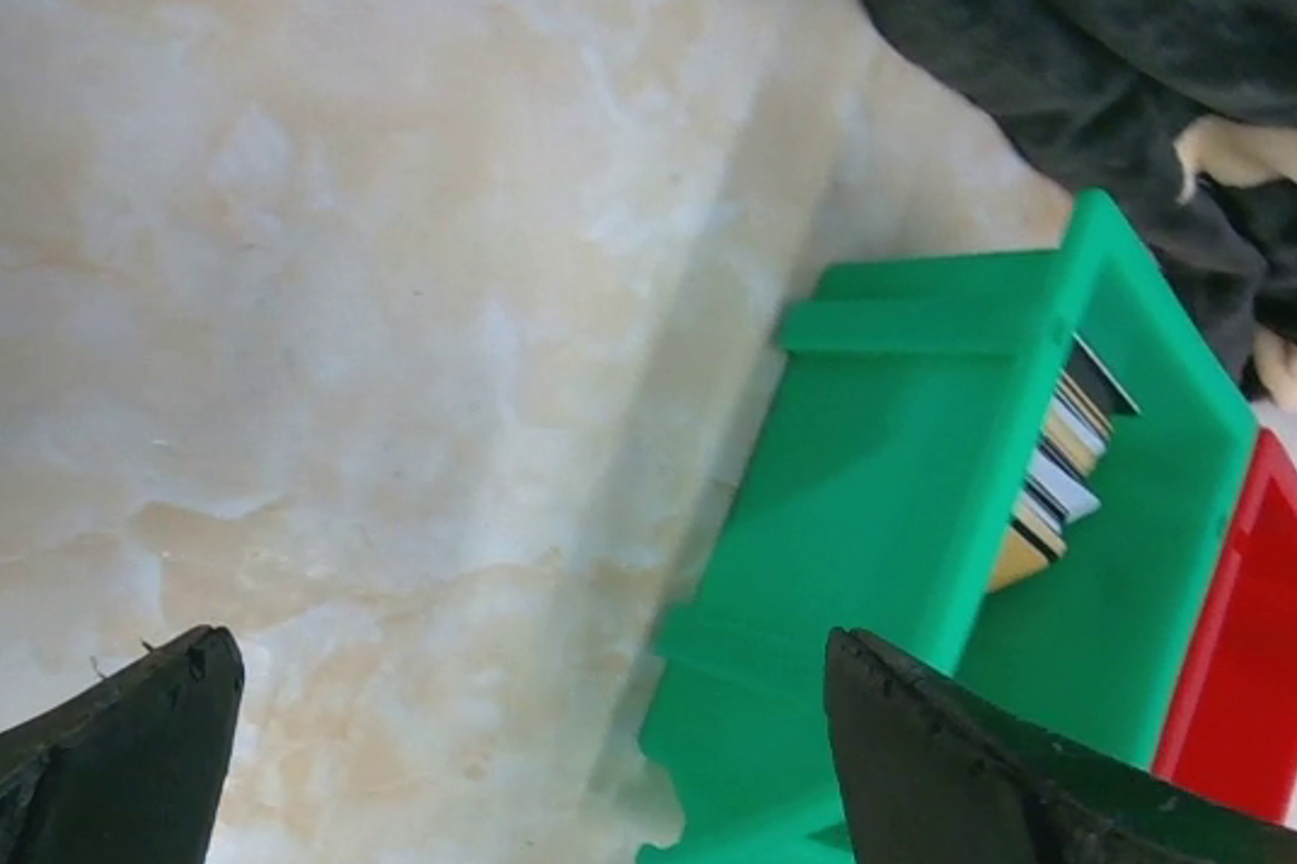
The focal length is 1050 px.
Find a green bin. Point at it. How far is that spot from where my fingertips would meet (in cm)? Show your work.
Where the fingertips would meet: pixel (527, 656), depth ≈ 14.9 cm
Green bin: pixel (927, 344), depth ≈ 24.9 cm
Forward = object depth − fingertip depth = 24.9 − 14.9 = 10.0 cm
Right of the fingertips ≈ 9.6 cm
Down from the fingertips ≈ -6.1 cm
Distance = √(forward² + right² + down²) = √(10.0² + 9.6² + (-6.1)²) = 15.1 cm
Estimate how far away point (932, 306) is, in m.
0.251
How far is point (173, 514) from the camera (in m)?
0.198
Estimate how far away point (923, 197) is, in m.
0.319
